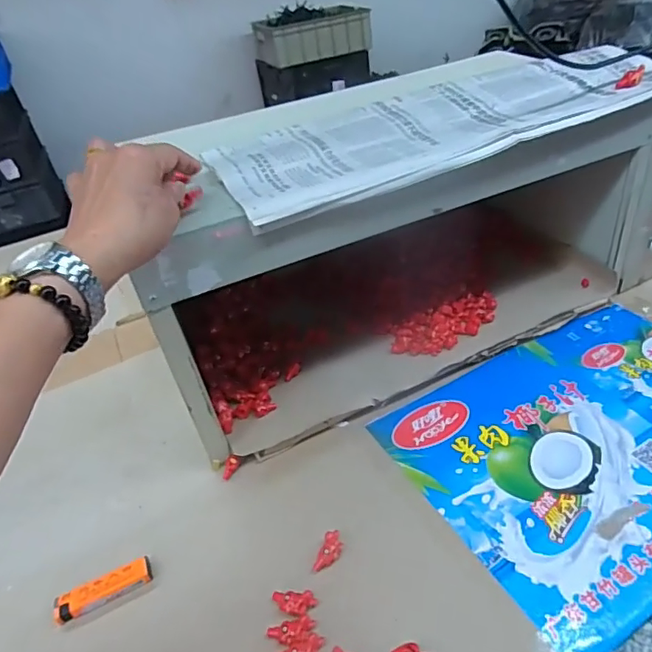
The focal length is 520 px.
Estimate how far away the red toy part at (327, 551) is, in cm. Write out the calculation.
Opposite edges: (335, 530), (319, 571)
True span ≈ 4.1 cm
Span in pixels = sqrt((335 - 319)^2 + (571 - 530)^2) = 44 px
Depth = focal length * true span / span in pixels = 520 * 4.1 / 44 = 48.5 cm
